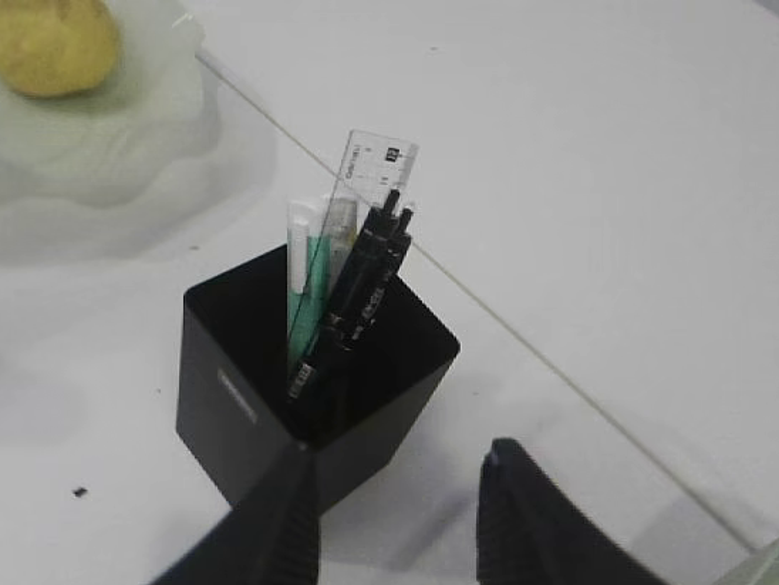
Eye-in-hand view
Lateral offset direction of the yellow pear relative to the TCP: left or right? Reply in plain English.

To reach the yellow pear, the hand has to go left.

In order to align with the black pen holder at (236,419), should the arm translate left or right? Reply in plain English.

To center on the black pen holder, the arm must translate left.

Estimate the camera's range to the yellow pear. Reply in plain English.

The camera is separated from the yellow pear by 379 millimeters.

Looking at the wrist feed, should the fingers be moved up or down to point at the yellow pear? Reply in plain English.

To line up on the yellow pear, the camera view shows the gripper should go up.

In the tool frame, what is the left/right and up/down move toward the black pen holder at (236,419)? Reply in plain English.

In the gripper's frame, pointing the fingers straight at the black pen holder at (236,419) calls for a shift of 54 millimeters left and 62 millimeters down.

